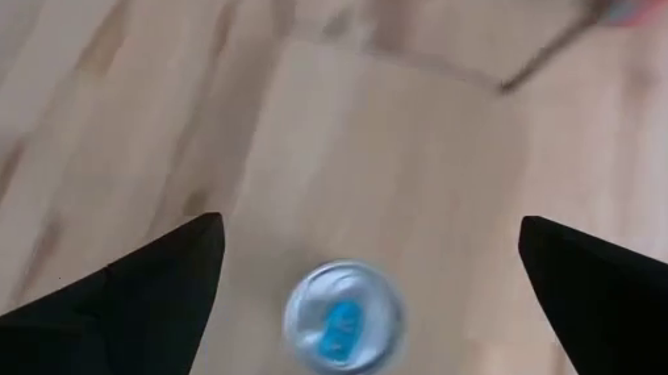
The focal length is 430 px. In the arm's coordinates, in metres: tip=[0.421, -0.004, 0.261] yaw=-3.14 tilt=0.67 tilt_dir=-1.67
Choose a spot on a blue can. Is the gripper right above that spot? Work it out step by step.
Blue can: pixel (343, 319)
Going straight down, the gripper lands at: (332, 269)
Error right in the picture ~ 0.010 m
Error up in the picture ~ -0.035 m
Picture right, in the arm's axes = (cos(yaw), sin(yaw)) = (cos(-3.14), sin(-3.14)) = (-1.000, -0.002)
Picture up, in the arm's axes = (-sin(yaw), cos(yaw)) = (0.002, -1.000)
Move = error right * picture right + error up * picture up = 0.010 * (-1.000, -0.002) + (-0.035) * (0.002, -1.000) = (-0.010, 0.035) m
Target = tip + move = (0.421, -0.004) + (-0.010, 0.035) = (0.411, 0.031) m
Distance to move = sqrt((-0.010)**2 + 0.035**2) = 0.036 m
Lined up (within 0.02 m)? 0.036 >= 0.02, so no
